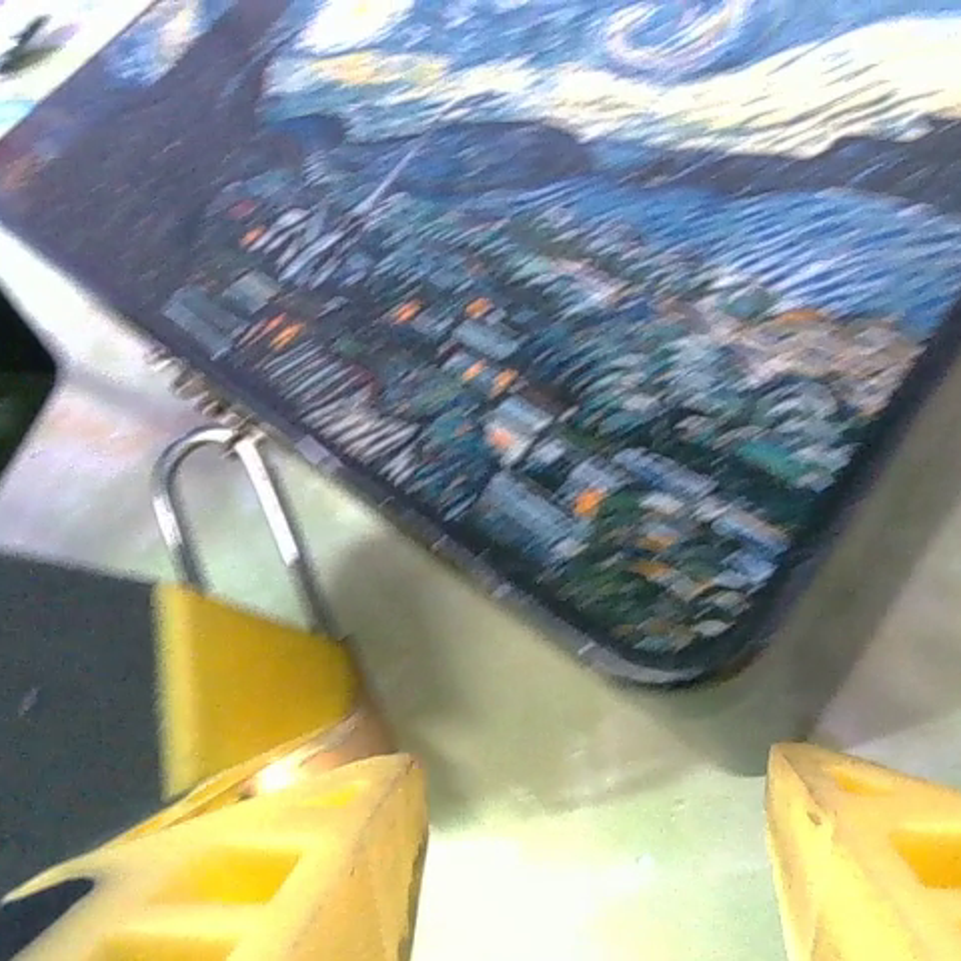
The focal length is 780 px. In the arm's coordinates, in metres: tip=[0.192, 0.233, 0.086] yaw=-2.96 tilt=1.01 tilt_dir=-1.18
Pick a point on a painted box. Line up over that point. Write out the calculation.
Painted box: at (593, 301)
Spot straight below the gripper: (714, 851)
Gap right in the image ≈ 0.006 m, ignoring height (the point only appears left of the landing spot because of the viewpoint)
Gap up in the image ≈ 0.065 m
Image right, in the arm's axes = (cos(yaw), sin(yaw)) = (cos(-2.96), sin(-2.96)) = (-0.984, -0.181)
Image up, in the arm's axes = (-sin(yaw), cos(yaw)) = (0.181, -0.984)
Move = gap right · image right + gap up · image up = 0.006 · (-0.984, -0.181) + 0.065 · (0.181, -0.984) = (0.006, -0.065) m
Target = tip + move = (0.192, 0.233) + (0.006, -0.065) = (0.198, 0.168) m
Distance to move = √(0.006² + (-0.065)²) = 0.065 m
Lined up to begin with (within 0.02 m)? 0.065 ≥ 0.02, so no
